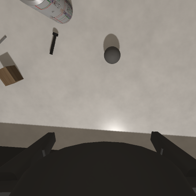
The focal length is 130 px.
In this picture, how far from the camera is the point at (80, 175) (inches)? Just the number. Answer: 1.3
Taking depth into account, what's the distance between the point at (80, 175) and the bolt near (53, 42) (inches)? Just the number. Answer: 13.4
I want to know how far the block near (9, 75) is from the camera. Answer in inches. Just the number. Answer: 13.1
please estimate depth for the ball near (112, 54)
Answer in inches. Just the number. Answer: 11.4
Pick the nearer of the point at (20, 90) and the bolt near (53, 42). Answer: bolt near (53, 42)
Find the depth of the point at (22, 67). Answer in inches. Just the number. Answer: 14.1
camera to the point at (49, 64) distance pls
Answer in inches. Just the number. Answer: 13.8
